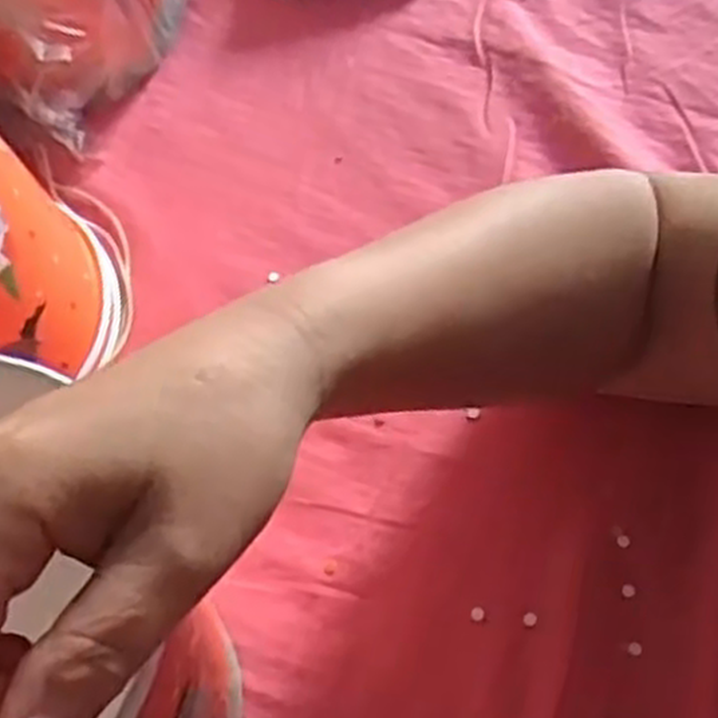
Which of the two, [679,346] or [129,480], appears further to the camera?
[679,346]

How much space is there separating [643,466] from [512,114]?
207mm

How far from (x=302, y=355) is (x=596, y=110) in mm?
317

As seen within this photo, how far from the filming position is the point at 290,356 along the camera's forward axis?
252 millimetres

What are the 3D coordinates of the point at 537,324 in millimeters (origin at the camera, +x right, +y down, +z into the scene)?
(60, -11, 334)

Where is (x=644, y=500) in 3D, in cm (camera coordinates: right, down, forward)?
(11.7, 5.8, 40.2)

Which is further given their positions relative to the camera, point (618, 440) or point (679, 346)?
point (618, 440)

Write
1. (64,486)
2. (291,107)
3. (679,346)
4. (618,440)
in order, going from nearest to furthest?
(64,486), (679,346), (618,440), (291,107)

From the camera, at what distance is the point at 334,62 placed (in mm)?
558

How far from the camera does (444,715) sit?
36.6 cm

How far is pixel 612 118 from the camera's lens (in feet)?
1.665

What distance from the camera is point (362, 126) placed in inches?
20.82

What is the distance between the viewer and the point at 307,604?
40.0 centimetres

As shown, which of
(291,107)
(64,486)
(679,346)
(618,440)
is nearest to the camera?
(64,486)

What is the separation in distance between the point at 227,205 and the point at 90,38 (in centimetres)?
10.2

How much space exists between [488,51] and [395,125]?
0.228 feet

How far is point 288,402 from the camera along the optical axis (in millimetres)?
247

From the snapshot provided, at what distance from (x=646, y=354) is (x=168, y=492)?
0.718 feet

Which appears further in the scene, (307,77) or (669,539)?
(307,77)

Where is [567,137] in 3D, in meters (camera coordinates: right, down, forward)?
(0.106, -0.112, 0.507)

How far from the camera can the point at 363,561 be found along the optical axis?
0.407 m

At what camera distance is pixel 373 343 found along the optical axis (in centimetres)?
27.4

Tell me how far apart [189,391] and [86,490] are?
33 millimetres
